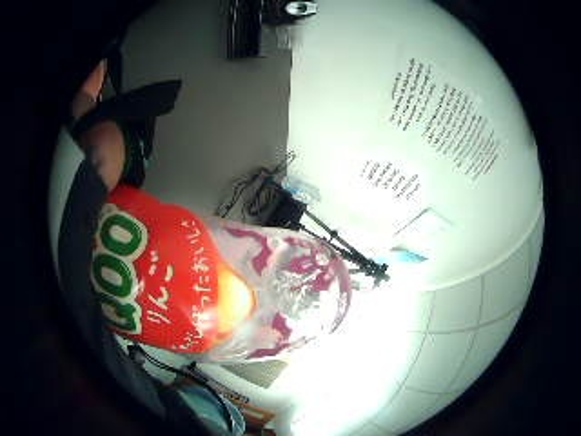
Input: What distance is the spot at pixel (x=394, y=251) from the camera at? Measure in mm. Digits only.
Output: 798
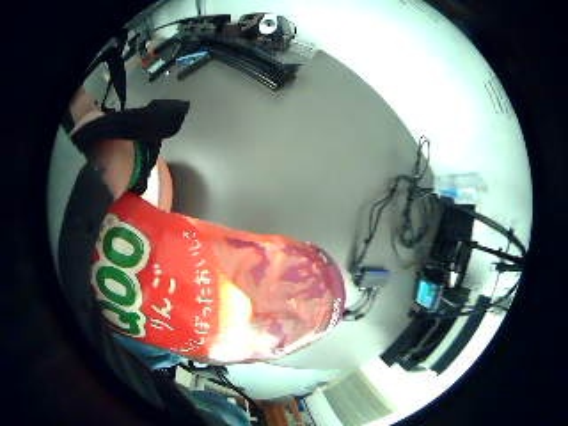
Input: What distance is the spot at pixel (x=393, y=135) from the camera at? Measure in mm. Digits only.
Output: 255
